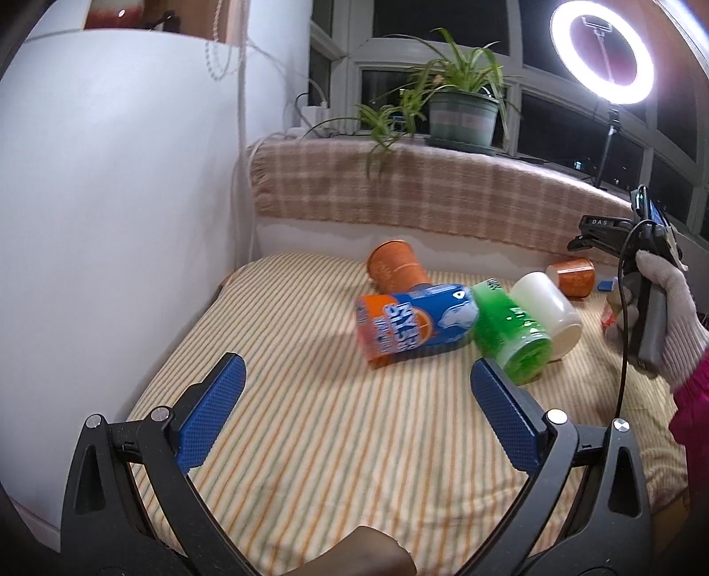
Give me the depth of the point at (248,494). about 14.1 cm
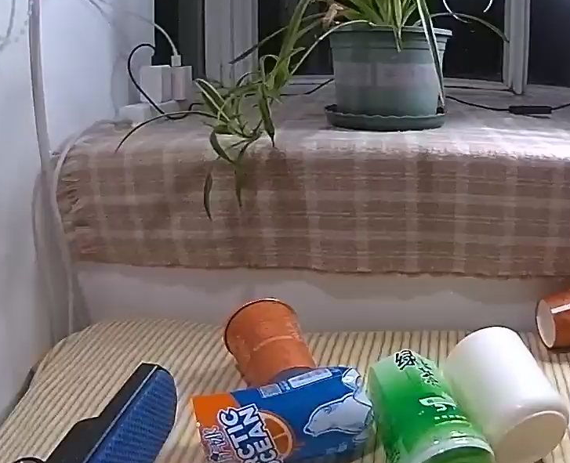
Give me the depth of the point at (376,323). about 50.2 cm
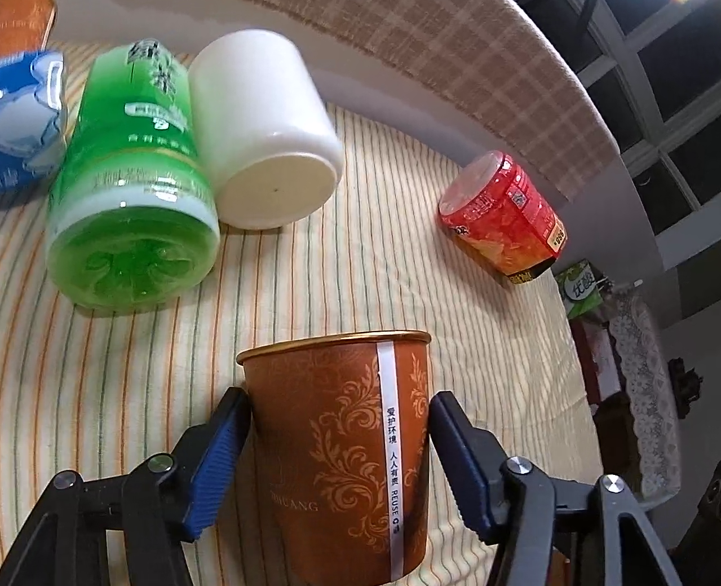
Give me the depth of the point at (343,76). about 27.9 cm
